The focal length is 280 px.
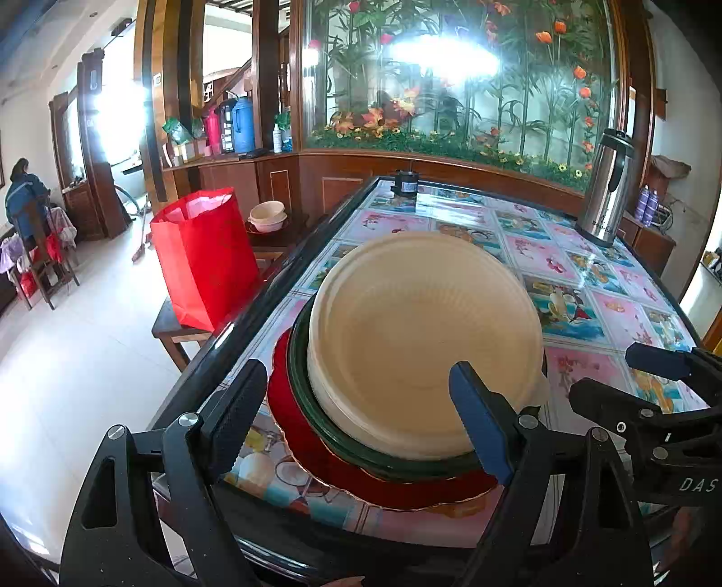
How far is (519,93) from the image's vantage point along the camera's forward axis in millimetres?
948

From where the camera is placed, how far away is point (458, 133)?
3.857 feet

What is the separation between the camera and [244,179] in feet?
4.425

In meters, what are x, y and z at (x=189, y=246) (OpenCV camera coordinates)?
(-0.350, -0.102, 0.499)

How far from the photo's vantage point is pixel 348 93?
116.9cm

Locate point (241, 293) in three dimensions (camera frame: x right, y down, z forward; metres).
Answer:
(-0.309, -0.005, 0.698)

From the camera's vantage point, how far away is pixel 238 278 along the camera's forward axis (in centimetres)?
66.6

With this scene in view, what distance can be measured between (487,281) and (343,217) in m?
0.380

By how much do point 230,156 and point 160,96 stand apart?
2.690 feet

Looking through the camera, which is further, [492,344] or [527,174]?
[527,174]

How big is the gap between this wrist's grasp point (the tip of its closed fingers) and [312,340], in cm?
3.1

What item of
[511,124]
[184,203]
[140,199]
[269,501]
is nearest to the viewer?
[269,501]

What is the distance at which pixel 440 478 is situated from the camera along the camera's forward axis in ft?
0.363

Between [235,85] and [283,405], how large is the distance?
2.061 m

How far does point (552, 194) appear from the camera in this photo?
1.122m

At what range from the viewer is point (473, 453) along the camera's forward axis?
117 mm

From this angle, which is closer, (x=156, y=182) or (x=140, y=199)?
(x=156, y=182)

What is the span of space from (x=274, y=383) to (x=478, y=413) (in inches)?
5.20

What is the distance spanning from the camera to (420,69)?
1017mm

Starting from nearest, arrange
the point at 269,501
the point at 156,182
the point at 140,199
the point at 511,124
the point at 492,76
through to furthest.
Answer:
the point at 269,501
the point at 492,76
the point at 511,124
the point at 156,182
the point at 140,199

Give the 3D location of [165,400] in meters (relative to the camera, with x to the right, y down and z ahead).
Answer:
(-0.185, 0.101, 0.207)

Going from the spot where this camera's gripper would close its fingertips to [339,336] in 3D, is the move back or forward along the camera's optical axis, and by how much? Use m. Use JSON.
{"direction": "forward", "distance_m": 0.041}

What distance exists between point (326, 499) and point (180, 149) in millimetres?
1977

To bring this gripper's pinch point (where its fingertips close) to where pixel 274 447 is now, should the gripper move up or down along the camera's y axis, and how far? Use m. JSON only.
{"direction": "down", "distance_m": 0.078}

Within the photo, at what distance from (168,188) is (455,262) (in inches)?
84.75

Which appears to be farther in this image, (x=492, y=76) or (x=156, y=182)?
(x=156, y=182)

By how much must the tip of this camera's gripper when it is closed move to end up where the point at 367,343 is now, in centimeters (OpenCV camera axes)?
(0.7, -0.2, 6.0)
